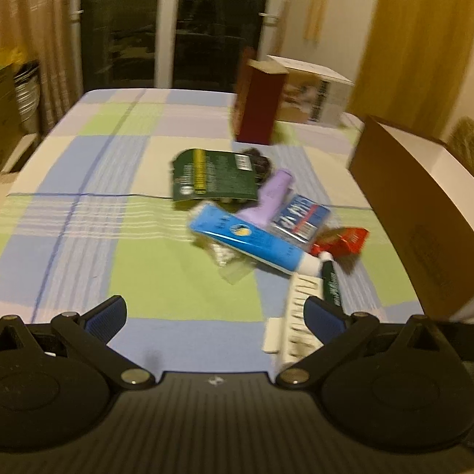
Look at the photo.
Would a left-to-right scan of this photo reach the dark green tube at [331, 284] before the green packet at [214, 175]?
No
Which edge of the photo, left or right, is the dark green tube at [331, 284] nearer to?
Right
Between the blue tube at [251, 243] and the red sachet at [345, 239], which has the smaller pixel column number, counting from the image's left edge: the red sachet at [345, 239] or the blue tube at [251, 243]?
The blue tube
